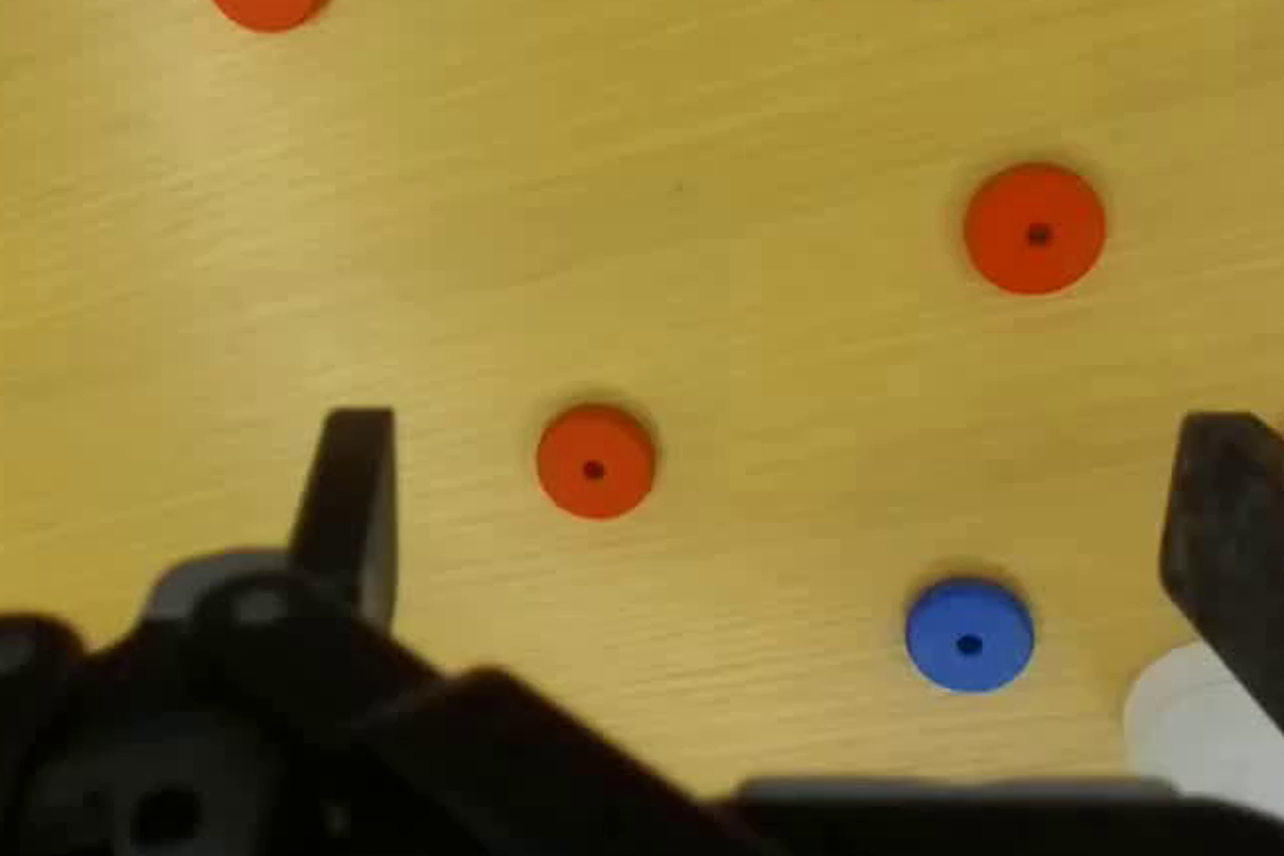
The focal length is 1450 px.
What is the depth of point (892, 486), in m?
0.45
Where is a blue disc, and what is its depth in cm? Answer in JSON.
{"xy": [969, 626], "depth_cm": 44.9}
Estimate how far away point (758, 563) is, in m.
0.46
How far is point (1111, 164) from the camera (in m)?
0.40
